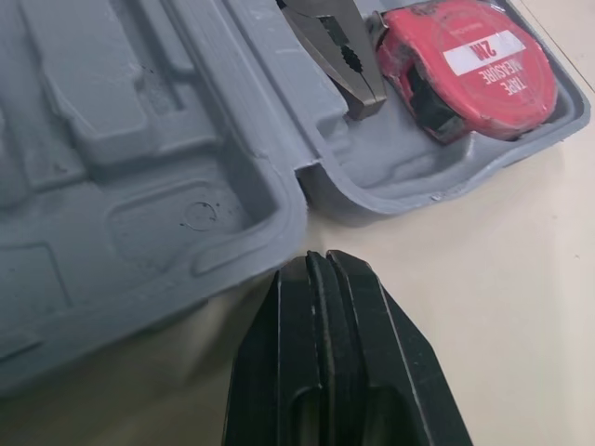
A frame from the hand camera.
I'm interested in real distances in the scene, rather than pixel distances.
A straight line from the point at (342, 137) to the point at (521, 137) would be 63 mm long.
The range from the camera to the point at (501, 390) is 104 mm.
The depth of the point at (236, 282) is 70 mm.
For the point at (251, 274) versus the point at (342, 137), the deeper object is the point at (342, 137).
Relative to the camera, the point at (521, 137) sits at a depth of 122 mm.
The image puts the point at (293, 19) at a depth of 114 mm.
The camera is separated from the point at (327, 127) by 106 mm.
